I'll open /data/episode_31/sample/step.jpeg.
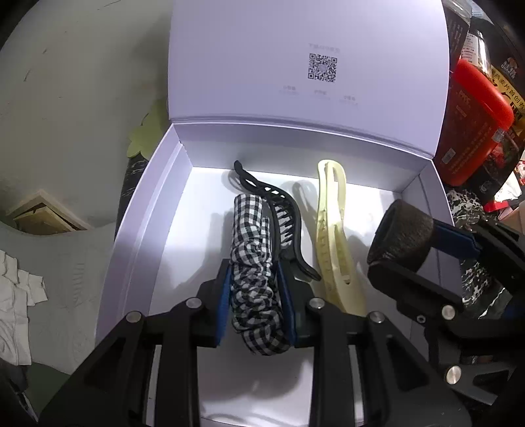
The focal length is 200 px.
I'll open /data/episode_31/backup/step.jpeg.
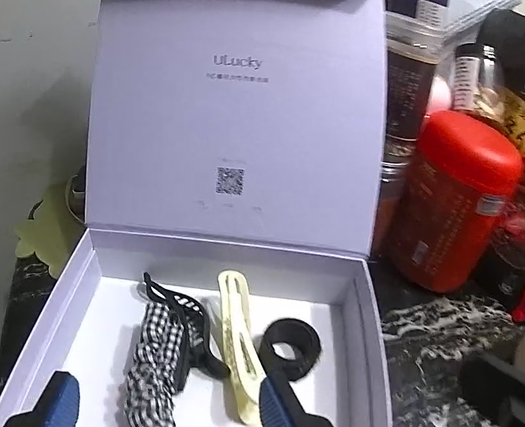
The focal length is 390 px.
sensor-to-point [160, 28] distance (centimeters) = 27
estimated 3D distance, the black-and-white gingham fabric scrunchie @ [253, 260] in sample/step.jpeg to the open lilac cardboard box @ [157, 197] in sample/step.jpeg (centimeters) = 9
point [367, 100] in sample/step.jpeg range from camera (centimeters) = 11
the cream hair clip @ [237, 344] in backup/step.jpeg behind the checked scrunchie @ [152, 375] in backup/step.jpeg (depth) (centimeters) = 4
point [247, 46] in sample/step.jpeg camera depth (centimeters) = 10
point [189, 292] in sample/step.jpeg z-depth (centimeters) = 14
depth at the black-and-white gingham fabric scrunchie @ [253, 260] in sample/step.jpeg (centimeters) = 10
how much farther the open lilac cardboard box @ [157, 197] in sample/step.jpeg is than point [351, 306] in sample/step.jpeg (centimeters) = 3
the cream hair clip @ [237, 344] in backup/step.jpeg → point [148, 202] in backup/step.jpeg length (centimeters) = 12
